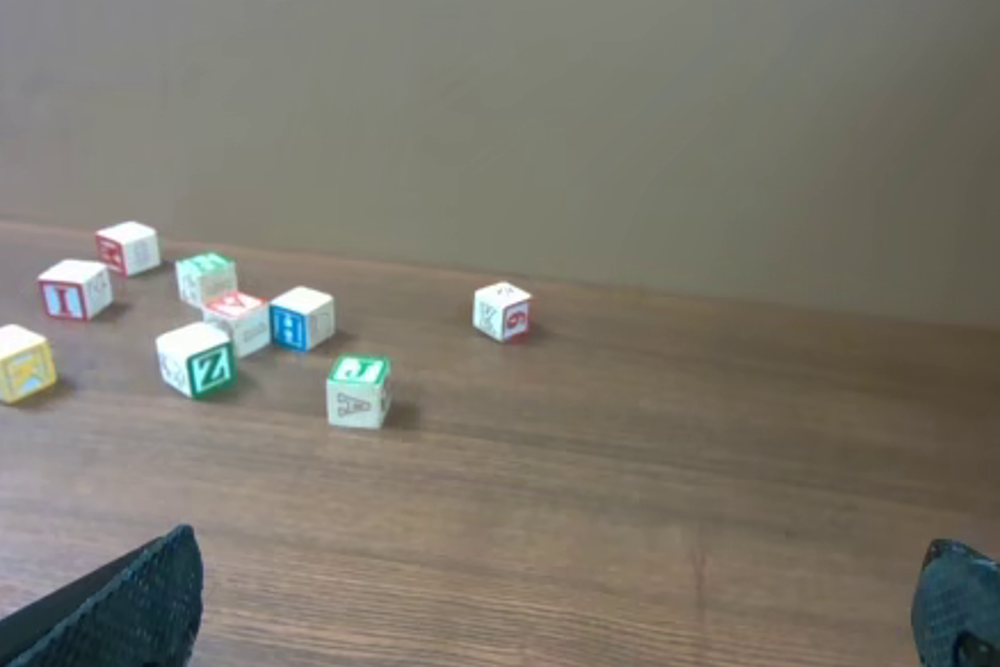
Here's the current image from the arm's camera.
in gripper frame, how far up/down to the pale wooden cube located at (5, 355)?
down: 12.3 cm
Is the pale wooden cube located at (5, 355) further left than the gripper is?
yep
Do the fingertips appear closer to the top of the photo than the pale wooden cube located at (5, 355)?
nope
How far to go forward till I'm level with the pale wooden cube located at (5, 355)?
28.2 cm
